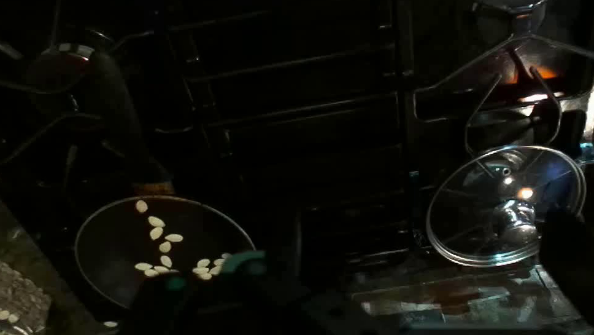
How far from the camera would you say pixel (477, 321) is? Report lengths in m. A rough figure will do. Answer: 0.62m.
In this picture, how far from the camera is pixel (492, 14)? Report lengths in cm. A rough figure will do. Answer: 43cm.
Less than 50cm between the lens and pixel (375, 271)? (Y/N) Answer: N.
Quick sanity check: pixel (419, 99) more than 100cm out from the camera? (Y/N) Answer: N.
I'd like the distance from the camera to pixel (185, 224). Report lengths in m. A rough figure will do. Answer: 0.51m.
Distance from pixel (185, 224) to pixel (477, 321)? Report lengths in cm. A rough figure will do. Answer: 43cm.
